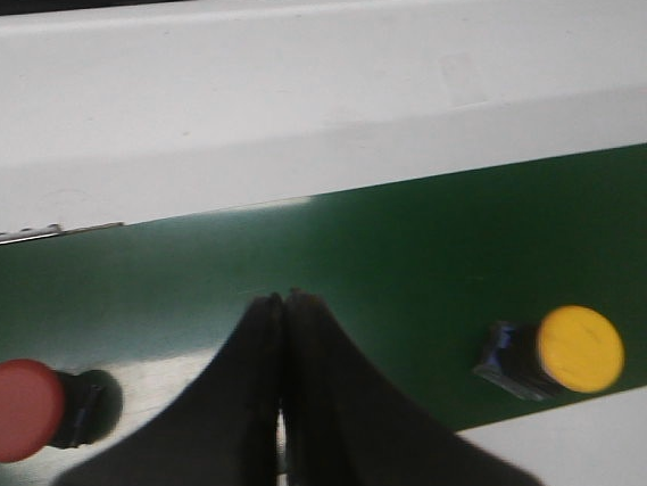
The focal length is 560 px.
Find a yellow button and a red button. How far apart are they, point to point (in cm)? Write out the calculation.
Yellow button: pixel (580, 346), depth ≈ 25.7 cm
Red button: pixel (14, 405), depth ≈ 23.6 cm
Difference in the image plane ≈ 24.9 cm
Depth difference = 25.7 - 23.6 = 2.1 cm
Distance = sqrt(difference in the image plane^2 + depth difference^2) = sqrt(24.9^2 + 2.1^2) = 25.0 cm
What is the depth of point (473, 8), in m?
0.484
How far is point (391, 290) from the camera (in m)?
0.324
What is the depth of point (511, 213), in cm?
34.6
